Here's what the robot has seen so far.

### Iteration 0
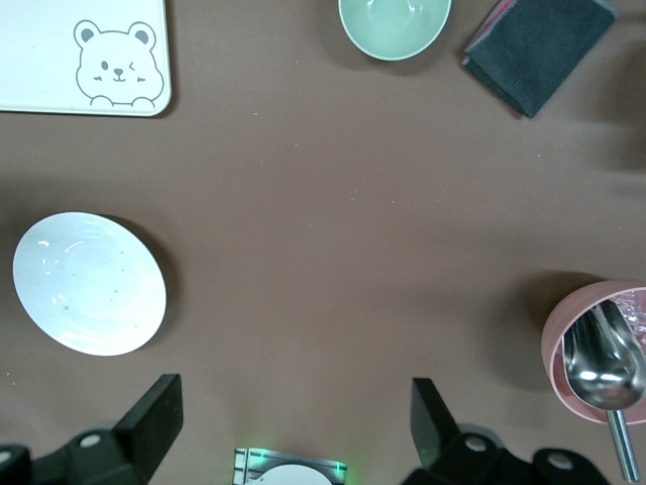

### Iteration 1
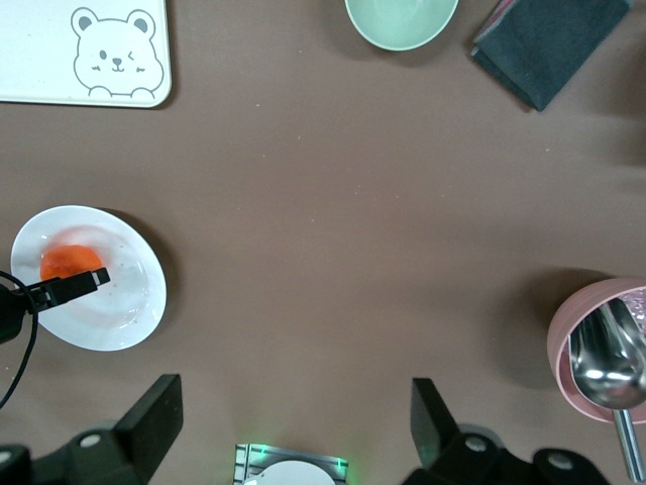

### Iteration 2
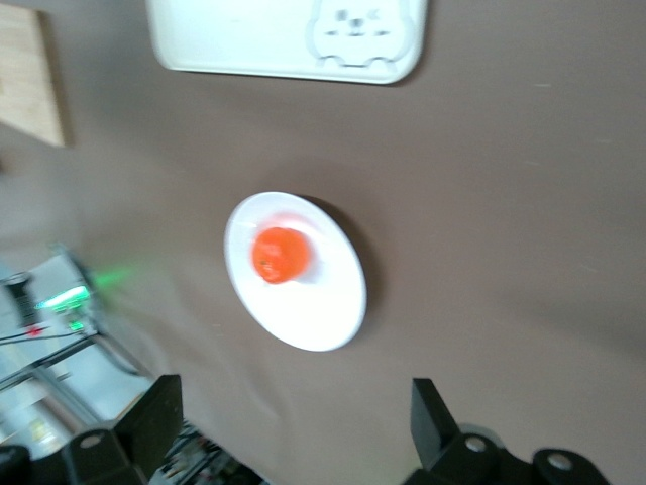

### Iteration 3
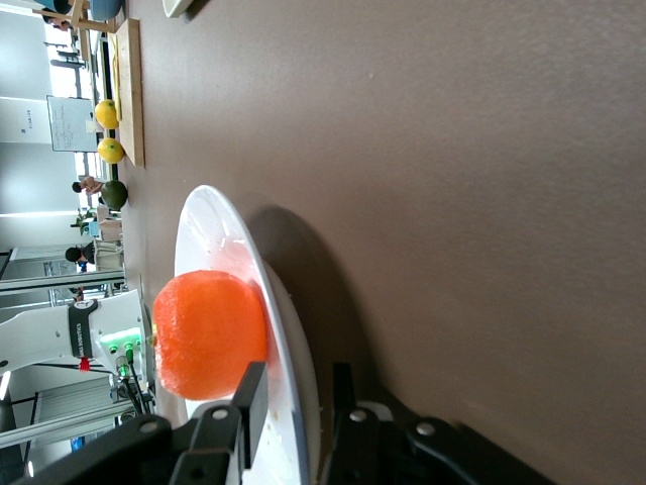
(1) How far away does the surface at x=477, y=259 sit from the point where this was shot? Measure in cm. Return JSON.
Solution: {"answer_cm": 10.2}
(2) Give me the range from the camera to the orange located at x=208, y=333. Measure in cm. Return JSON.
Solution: {"answer_cm": 19.3}
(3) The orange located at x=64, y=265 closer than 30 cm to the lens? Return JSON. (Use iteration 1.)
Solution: {"answer": false}
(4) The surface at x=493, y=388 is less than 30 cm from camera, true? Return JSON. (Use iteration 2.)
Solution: {"answer": false}
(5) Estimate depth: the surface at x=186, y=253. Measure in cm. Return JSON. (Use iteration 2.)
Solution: {"answer_cm": 68.7}
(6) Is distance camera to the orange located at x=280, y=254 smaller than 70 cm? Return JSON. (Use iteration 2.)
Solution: {"answer": true}
